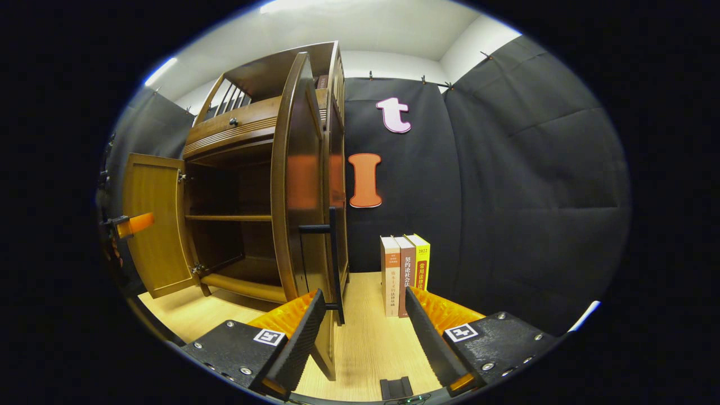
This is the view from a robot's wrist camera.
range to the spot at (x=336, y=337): 37.2 cm
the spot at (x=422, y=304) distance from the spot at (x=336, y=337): 43.8 cm
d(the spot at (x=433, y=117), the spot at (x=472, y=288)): 118.1 cm
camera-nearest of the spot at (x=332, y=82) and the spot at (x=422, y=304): the spot at (x=422, y=304)
